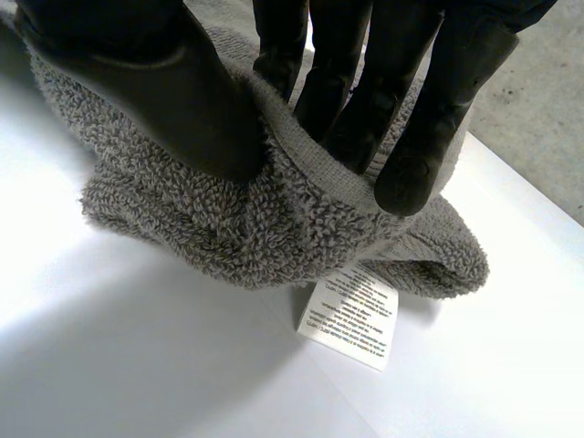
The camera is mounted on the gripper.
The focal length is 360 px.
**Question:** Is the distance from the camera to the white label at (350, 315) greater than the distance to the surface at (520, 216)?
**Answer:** No.

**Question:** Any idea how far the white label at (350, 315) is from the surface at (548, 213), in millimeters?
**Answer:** 445

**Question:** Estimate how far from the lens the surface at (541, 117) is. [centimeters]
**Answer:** 52

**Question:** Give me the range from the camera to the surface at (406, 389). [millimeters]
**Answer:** 163

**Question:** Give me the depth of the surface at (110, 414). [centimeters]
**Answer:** 11

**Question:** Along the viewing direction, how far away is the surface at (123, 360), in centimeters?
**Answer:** 12

